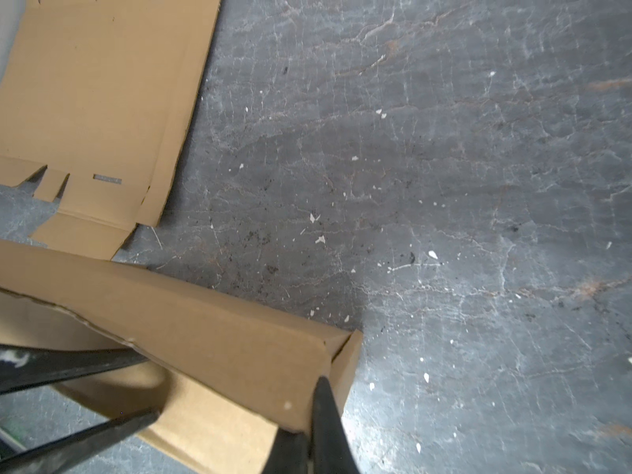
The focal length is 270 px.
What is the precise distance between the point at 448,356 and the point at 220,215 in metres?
0.279

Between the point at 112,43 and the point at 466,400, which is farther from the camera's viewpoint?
the point at 112,43

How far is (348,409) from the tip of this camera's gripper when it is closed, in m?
0.196

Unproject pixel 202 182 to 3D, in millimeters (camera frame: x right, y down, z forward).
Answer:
(-145, -64, 335)

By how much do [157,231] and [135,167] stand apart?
0.099 m

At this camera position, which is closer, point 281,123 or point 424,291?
point 424,291

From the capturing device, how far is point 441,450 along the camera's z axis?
233 mm

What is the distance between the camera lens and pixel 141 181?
0.359 metres

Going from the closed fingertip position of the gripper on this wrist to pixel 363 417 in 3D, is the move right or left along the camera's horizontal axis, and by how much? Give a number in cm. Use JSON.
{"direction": "right", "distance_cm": 4.8}

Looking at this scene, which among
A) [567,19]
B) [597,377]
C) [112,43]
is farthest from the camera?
[112,43]

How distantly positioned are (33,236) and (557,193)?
24.46 inches

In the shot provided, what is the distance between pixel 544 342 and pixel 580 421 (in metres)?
0.057

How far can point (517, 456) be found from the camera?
0.722ft

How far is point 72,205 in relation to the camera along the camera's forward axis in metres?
0.388

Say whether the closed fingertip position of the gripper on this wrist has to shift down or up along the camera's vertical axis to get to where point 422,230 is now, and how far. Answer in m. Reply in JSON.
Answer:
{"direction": "up", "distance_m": 0.056}

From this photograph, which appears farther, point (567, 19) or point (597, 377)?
point (567, 19)

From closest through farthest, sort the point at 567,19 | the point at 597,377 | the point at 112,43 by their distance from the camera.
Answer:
the point at 597,377, the point at 567,19, the point at 112,43

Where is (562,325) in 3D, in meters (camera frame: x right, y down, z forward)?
(0.205, 0.069, 0.224)

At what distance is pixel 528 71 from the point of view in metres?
0.256

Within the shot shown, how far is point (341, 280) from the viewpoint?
27.5cm

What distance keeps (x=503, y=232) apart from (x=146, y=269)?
1.317 ft

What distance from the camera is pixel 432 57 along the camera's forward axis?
0.922 feet

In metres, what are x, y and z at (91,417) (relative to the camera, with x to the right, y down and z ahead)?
(-0.285, 0.215, 0.332)

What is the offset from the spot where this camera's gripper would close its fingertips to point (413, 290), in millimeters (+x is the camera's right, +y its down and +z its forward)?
(95, -2, 162)

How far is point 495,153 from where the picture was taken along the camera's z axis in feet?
0.833

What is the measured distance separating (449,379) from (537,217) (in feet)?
0.509

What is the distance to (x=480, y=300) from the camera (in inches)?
9.49
